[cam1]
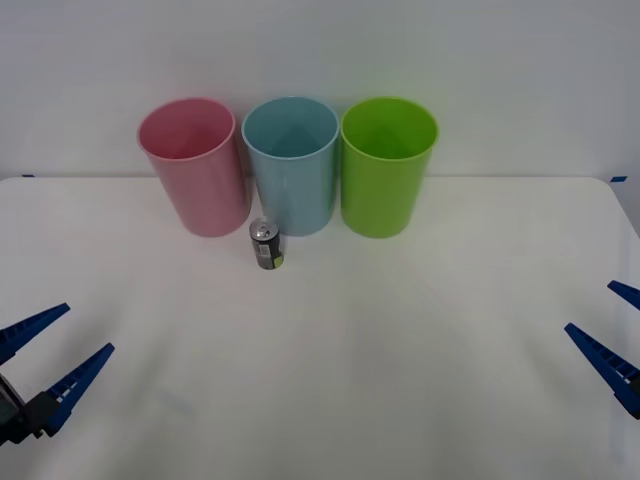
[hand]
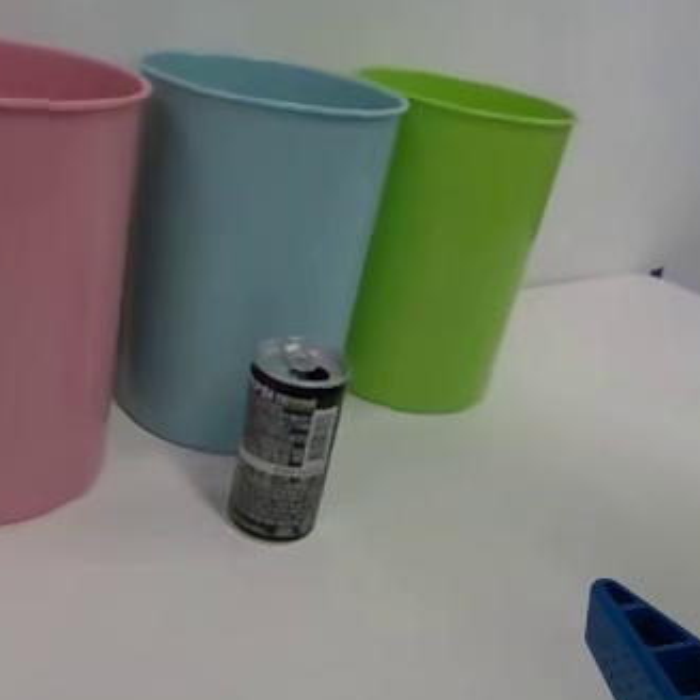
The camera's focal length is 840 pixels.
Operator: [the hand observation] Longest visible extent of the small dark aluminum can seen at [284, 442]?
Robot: Approximately 11.0 cm.
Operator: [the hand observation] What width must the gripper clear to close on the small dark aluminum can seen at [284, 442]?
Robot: Approximately 4.9 cm.
